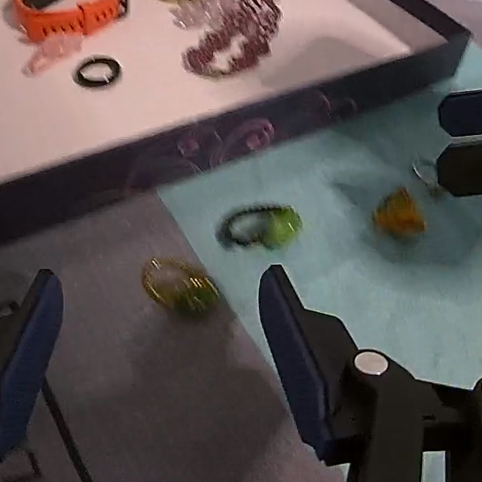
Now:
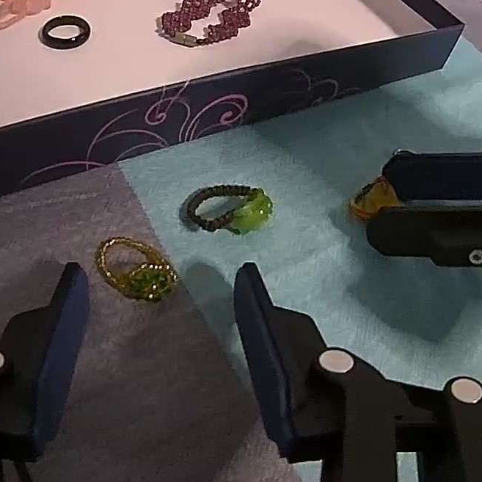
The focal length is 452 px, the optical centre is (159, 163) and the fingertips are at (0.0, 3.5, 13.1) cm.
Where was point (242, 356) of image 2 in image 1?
[271, 360]
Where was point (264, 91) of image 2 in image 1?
[287, 114]
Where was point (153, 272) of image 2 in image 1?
[196, 288]
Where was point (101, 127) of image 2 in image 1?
[138, 159]
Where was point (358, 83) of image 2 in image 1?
[374, 99]
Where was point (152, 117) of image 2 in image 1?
[185, 147]
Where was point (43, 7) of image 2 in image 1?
[75, 50]
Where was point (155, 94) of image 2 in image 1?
[186, 125]
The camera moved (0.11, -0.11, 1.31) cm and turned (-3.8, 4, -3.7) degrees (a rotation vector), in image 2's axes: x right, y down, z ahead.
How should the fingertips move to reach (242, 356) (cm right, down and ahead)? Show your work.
Match in image 1: (271, 360)
Lens distortion: too large to triangulate
Depth: about 11.7 cm
Right of the camera: about 2.3 cm
Down from the camera: about 5.4 cm
From the fingertips = (right, down, depth) - fingertips = (2.3, 5.4, 11.7) - (0.0, 3.5, 13.1) = (2.3, 1.9, -1.4) cm
Would closing now pinch that exact spot? maybe
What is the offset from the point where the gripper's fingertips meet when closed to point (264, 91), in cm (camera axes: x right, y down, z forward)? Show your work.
Match in image 1: (287, 114)
Lens distortion: small
Corrected for the turn = (287, 114) rotated by (3.8, -4, 3.7) degrees = (258, 92)
Parallax in x = 258 - 264 = -6 px, too small to triangulate
Depth: about 15.9 cm
Right of the camera = (x - centre x) * depth / focal length = (264 - 159) * 15.9 / 452 = 3.7 cm
Down from the camera = (y - centre y) * depth / focal length = (91 - 163) * 15.9 / 452 = -2.5 cm
From the fingertips = (right, down, depth) - fingertips = (3.7, -2.5, 15.9) - (0.0, 3.5, 13.1) = (3.7, -6.0, 2.8) cm
Would closing now pinch that exact spot? no
